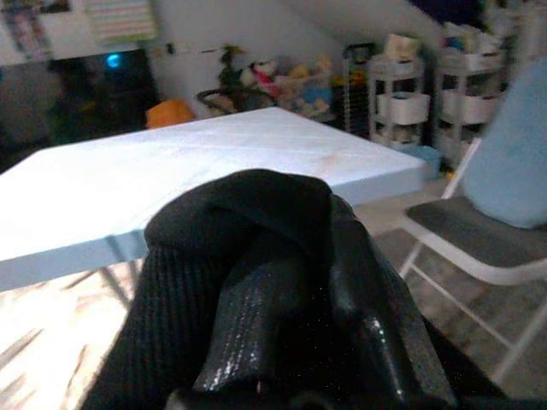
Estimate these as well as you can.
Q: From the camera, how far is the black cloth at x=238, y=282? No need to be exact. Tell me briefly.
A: The z-distance from the camera to the black cloth at x=238, y=282 is 6 cm.
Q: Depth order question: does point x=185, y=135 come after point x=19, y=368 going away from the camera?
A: no
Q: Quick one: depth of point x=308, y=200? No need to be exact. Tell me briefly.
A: In camera coordinates, point x=308, y=200 has a depth of 8 cm.
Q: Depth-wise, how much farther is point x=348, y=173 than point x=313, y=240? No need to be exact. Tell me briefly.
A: Relative to point x=313, y=240, point x=348, y=173 is further back by 42 cm.
